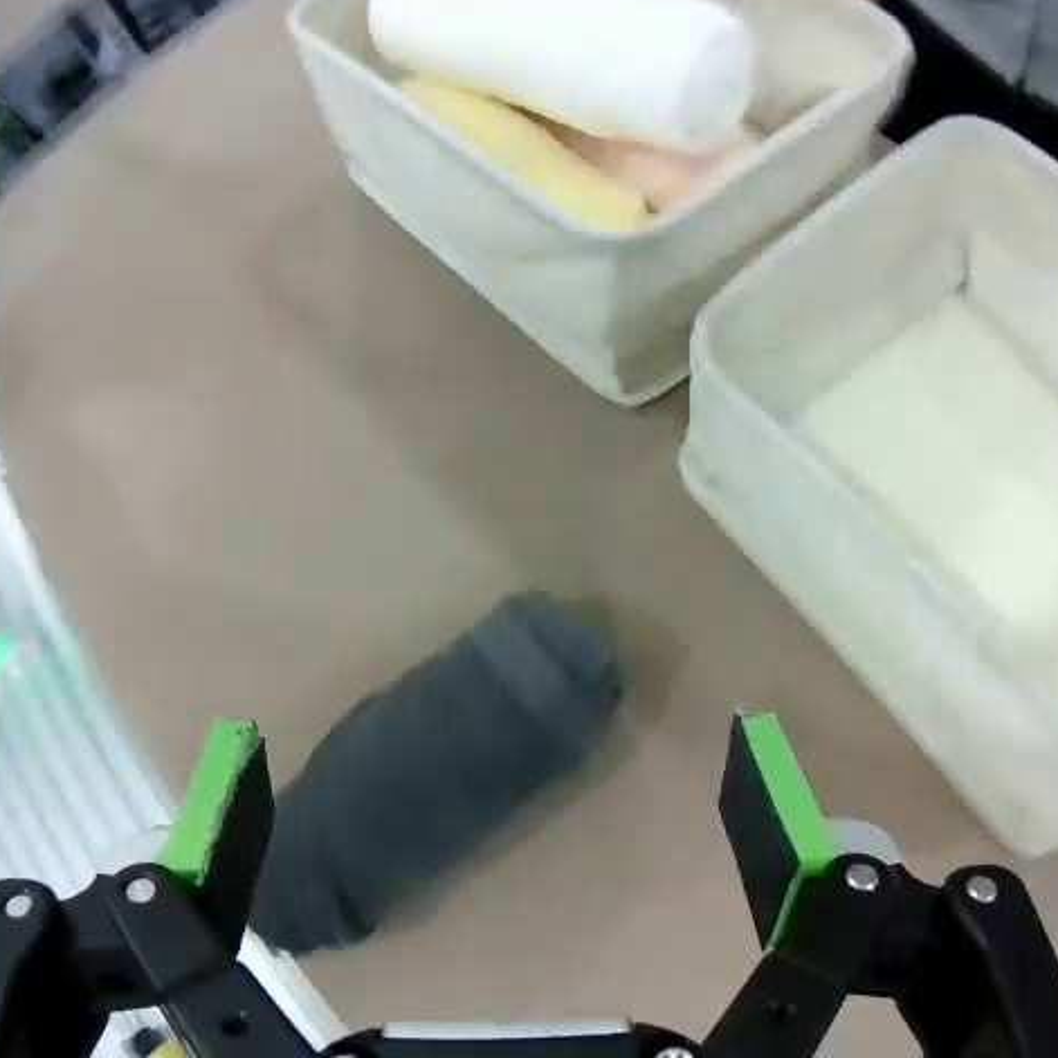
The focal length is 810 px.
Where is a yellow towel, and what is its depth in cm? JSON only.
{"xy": [506, 135], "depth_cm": 41.5}
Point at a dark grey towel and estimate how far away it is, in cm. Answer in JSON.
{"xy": [443, 753], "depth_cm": 31.5}
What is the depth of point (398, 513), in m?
0.43
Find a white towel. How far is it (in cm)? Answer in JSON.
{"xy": [632, 59], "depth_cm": 33.3}
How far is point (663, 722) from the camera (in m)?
0.38
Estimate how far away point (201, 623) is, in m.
0.44
